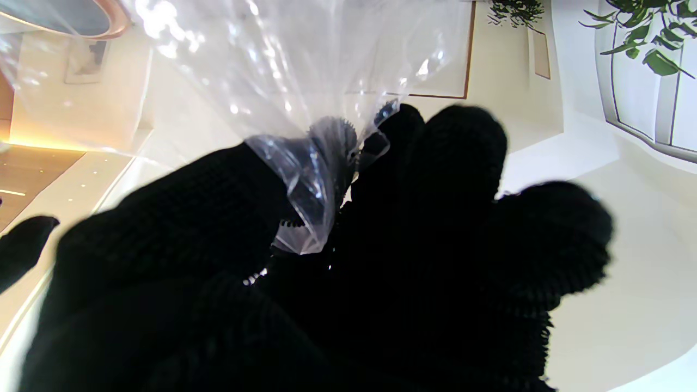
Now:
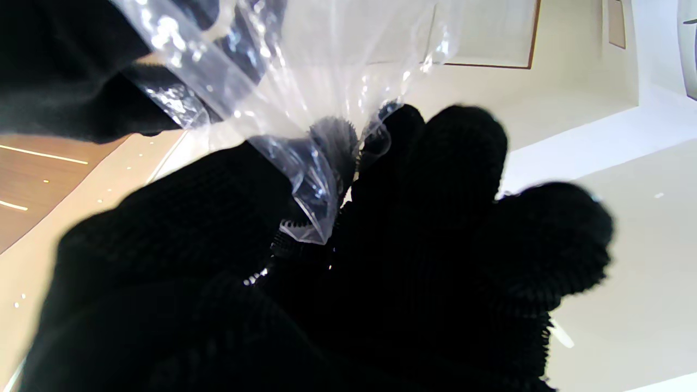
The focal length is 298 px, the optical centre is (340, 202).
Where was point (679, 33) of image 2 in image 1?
[597, 64]
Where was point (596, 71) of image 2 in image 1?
[526, 100]
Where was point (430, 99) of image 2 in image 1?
hidden
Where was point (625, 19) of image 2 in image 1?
[549, 52]
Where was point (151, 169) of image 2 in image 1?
[94, 205]
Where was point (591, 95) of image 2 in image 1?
[523, 122]
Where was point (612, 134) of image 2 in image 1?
[543, 159]
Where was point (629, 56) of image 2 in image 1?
[554, 86]
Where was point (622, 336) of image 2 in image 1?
[566, 354]
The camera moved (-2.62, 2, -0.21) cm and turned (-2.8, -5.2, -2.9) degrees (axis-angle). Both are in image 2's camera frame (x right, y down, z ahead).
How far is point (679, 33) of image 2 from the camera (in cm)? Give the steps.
In image 1: (597, 64)
Lens distortion: too large to triangulate
Depth ≈ 33.0 cm
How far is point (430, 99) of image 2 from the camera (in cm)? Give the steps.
In image 1: hidden, so can't triangulate
Depth ≈ 37.3 cm
